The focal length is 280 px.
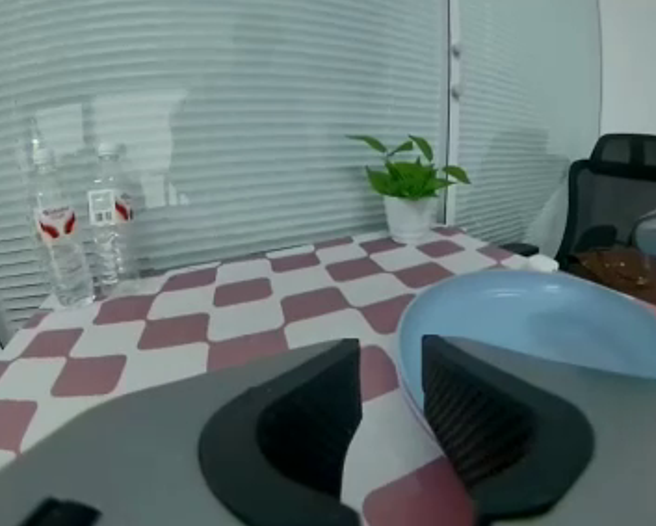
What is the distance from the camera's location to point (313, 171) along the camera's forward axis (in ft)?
1.81

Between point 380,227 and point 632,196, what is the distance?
36.51 inches

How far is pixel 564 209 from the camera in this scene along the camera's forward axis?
93.5cm

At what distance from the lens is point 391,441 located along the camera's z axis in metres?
0.19

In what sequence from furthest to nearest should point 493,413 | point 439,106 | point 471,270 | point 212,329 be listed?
point 439,106, point 471,270, point 212,329, point 493,413

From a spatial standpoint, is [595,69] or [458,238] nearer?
[458,238]

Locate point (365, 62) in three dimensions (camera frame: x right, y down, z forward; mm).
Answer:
(62, -417, 487)

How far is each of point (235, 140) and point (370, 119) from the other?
0.28m

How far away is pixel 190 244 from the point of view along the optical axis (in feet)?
1.73

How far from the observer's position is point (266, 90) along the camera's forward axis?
1.514 feet

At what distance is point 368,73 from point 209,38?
32.3cm

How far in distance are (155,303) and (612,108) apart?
180.8 cm

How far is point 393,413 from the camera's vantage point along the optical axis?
0.21 m

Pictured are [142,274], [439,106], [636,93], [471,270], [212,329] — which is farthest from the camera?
[636,93]

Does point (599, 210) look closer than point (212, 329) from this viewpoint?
No

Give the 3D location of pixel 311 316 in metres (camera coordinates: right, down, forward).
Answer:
(-0.021, 0.066, 0.352)

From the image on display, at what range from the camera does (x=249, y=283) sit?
0.44m

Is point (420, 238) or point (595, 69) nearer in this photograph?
point (420, 238)

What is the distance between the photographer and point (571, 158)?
2.760 feet

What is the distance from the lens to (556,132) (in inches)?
29.53

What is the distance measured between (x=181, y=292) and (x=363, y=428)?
34.1 cm

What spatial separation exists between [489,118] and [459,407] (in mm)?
811

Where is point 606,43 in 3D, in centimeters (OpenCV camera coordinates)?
(131.8, -102.7, 65.0)
